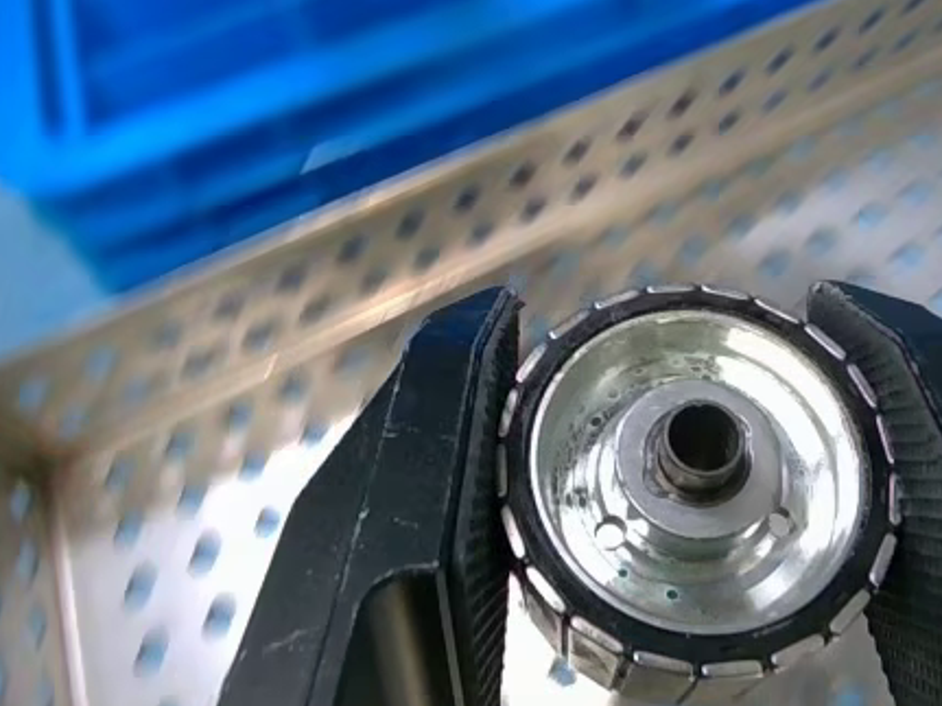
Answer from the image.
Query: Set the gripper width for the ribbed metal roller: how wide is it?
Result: Side to side, the width of the ribbed metal roller is about 3.4 cm.
